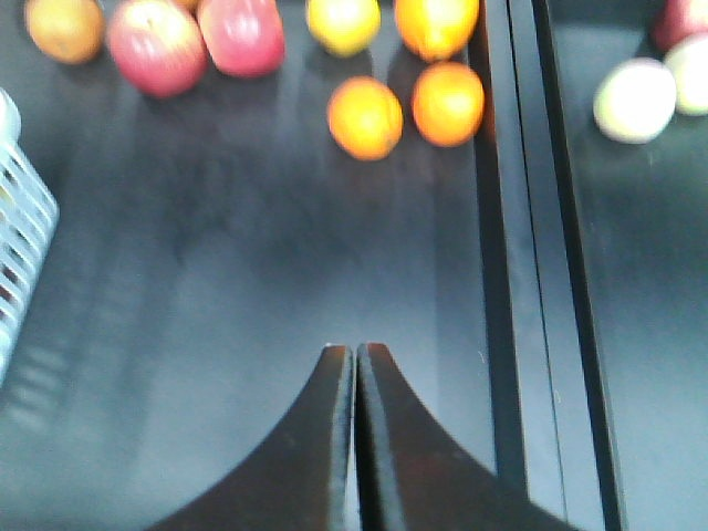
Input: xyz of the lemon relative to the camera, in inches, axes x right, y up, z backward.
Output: (-0.5, 9.4, -23.4)
